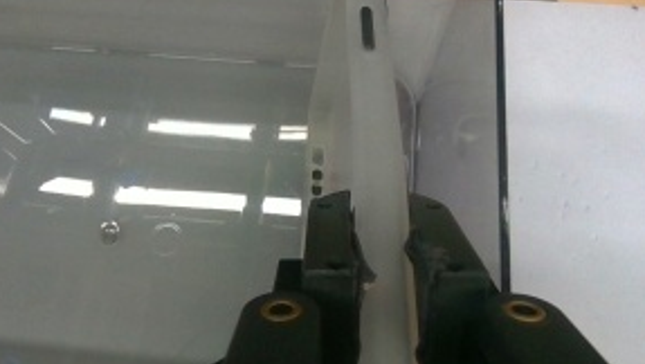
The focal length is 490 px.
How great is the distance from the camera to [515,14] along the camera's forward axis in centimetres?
22.2

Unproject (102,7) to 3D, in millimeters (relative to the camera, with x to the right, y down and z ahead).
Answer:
(-100, -79, 225)

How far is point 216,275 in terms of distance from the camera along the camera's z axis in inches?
7.03

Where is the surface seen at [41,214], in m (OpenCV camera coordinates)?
(-0.109, 0.013, 0.189)

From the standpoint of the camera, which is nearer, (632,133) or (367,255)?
(367,255)

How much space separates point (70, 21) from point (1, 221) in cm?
9.5

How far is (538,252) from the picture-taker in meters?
0.181

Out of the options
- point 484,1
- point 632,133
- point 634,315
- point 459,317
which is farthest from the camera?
point 632,133

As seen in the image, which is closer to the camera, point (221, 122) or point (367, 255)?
point (367, 255)

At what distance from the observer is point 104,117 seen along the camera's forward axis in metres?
0.204

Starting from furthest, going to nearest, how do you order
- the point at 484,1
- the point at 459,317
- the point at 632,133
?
the point at 632,133
the point at 484,1
the point at 459,317

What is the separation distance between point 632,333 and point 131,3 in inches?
9.66

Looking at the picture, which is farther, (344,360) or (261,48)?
(261,48)

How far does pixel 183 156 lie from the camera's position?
0.647ft

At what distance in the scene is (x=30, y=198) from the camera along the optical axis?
0.191 m

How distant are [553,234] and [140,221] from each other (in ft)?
0.517

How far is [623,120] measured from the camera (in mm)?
201

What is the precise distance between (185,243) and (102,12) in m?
0.118

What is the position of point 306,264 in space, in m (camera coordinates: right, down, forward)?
(-0.003, 0.013, 0.079)

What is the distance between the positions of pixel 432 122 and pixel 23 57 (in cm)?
17.8

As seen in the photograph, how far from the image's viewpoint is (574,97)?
0.206 meters

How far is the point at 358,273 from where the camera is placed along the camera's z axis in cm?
8.0

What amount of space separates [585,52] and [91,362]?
23.4 cm
